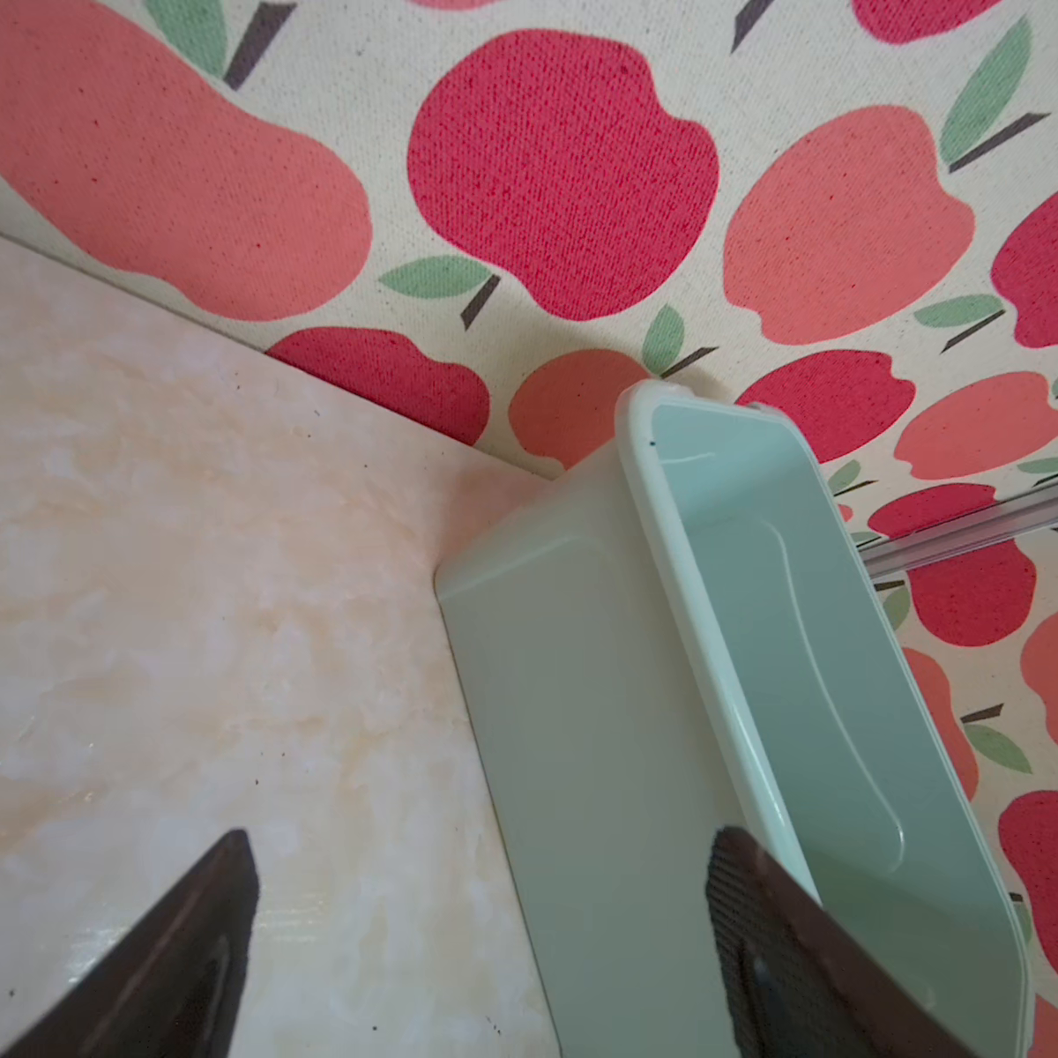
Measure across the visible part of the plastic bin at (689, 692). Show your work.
Physical span ≈ 29.9 cm
Edges: (496, 811), (919, 696)
Span in the image = √((919 − 496)² + (811 − 696)²) = 438 px
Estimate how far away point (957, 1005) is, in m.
0.34
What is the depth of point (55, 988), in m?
0.22
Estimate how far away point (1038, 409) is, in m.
0.56
